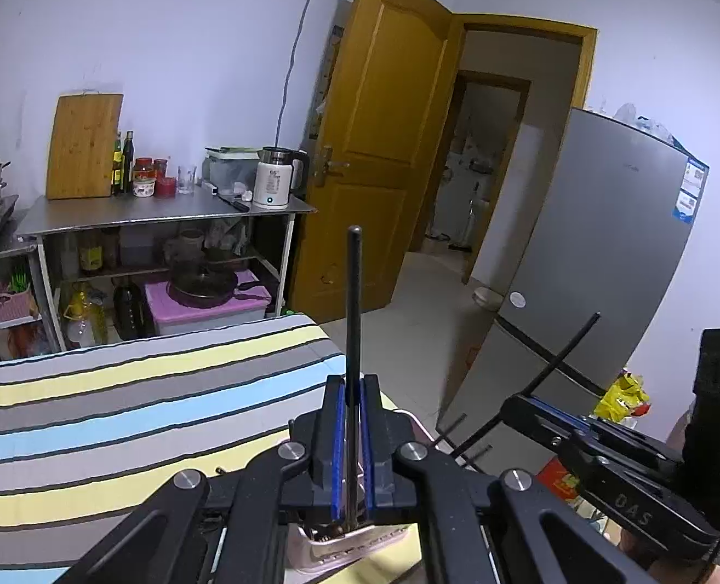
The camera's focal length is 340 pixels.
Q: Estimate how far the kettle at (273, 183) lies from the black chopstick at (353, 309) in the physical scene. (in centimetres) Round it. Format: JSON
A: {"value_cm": 123}
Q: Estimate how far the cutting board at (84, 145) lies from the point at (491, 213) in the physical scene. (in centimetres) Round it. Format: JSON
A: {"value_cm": 300}
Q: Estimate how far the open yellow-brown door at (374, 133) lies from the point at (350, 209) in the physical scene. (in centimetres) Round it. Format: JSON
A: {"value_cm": 41}
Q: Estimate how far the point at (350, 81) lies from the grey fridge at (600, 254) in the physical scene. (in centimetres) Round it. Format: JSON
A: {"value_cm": 121}
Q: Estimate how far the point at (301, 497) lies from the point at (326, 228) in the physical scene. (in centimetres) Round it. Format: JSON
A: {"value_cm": 161}
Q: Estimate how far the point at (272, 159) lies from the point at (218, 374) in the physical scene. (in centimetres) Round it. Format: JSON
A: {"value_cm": 96}
